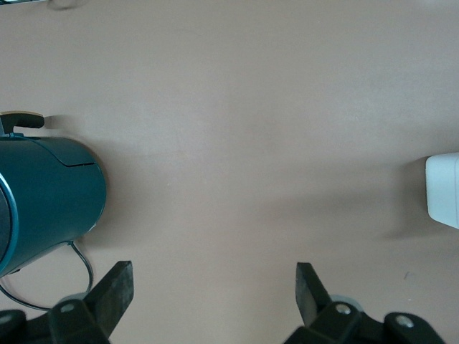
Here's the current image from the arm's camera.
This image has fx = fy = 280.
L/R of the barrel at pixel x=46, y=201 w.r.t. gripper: Left
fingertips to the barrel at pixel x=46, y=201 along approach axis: 25.7 cm
